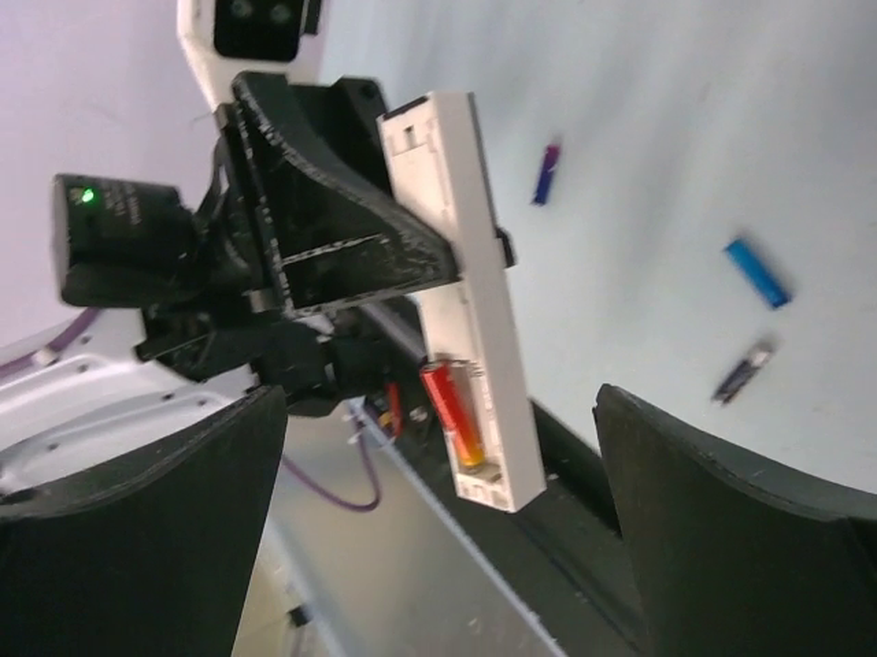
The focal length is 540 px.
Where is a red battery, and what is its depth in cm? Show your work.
Location: (436, 375)
Endpoints: (434, 363), (473, 467)
Size in pixels = sqrt((473 - 434)**2 + (467 - 363)**2) = 111 px
True size ~ 4.3 cm
Depth = focal length * true size / size in pixels = 540 * 4.3 / 111 = 20.9 cm
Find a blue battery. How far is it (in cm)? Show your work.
Location: (742, 253)
Endpoints: (733, 243), (783, 304)
Size in pixels = sqrt((783 - 733)**2 + (304 - 243)**2) = 79 px
True size ~ 4.2 cm
Depth = focal length * true size / size in pixels = 540 * 4.2 / 79 = 28.7 cm
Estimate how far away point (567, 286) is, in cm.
38.9
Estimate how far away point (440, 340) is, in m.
0.202
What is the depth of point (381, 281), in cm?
20.0
